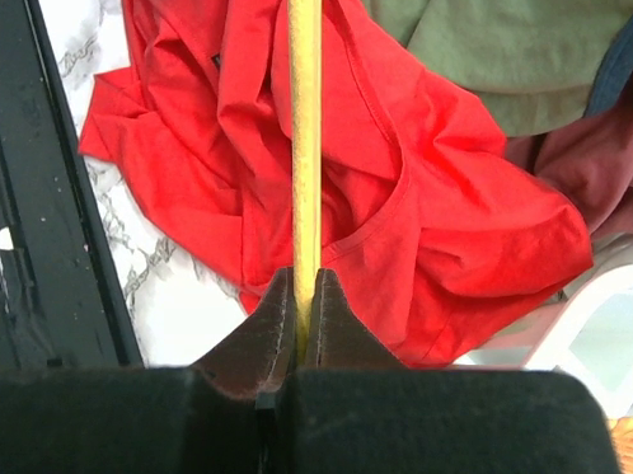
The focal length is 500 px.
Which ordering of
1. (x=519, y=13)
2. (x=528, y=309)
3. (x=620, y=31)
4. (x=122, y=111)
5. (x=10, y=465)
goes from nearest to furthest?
(x=10, y=465) < (x=620, y=31) < (x=519, y=13) < (x=528, y=309) < (x=122, y=111)

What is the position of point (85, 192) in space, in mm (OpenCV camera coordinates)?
(-175, -34, 380)

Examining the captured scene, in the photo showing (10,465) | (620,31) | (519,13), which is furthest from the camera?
(519,13)

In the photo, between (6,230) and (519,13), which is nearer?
(519,13)

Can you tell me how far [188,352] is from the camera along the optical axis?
0.377 m

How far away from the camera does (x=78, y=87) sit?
1.281ft

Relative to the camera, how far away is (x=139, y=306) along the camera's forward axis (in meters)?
0.375

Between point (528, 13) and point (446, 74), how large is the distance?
0.198 feet

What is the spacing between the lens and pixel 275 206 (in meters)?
0.357

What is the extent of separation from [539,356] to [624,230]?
16.3cm

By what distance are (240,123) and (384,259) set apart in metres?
0.131

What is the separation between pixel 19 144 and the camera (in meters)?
0.375

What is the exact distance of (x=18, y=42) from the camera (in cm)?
38.6

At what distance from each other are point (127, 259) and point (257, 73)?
170 mm

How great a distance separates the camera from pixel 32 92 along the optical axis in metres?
0.383

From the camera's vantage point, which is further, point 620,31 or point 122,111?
point 122,111

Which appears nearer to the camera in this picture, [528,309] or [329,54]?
[329,54]

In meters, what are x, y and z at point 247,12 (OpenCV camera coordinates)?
(-0.046, -0.151, 0.328)

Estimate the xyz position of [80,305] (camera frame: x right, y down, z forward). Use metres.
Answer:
(-0.171, 0.049, 0.367)

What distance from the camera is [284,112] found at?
1.037ft

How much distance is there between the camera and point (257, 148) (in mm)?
337

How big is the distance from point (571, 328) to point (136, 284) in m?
0.294

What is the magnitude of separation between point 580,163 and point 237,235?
0.247m
